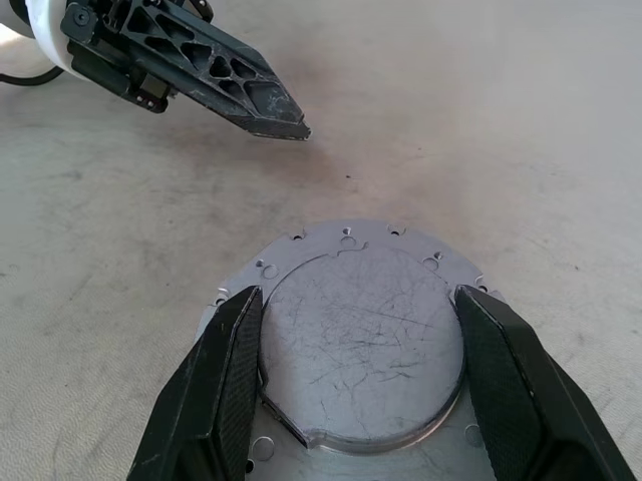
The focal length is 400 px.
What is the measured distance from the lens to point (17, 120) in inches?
9.36

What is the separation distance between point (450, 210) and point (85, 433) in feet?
0.537

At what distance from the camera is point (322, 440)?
8.4 cm

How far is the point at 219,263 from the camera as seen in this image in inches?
6.53

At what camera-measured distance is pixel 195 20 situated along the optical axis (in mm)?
149

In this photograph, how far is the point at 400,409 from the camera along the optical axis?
0.087 meters

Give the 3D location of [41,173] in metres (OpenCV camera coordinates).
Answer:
(-0.142, -0.034, 0.204)

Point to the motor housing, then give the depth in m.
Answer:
(354, 326), 0.101 m

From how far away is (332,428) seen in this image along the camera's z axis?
0.084 m

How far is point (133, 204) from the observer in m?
0.188

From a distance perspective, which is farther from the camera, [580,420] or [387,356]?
[387,356]

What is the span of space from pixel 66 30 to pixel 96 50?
11mm

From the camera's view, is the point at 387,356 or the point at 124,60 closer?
the point at 387,356

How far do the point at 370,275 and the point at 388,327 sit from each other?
1.6 cm

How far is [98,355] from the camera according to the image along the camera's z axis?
13.8 centimetres

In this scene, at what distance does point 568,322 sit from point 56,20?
225 mm

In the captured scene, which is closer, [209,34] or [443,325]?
[443,325]

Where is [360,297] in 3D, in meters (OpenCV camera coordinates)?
(0.012, 0.016, 0.106)
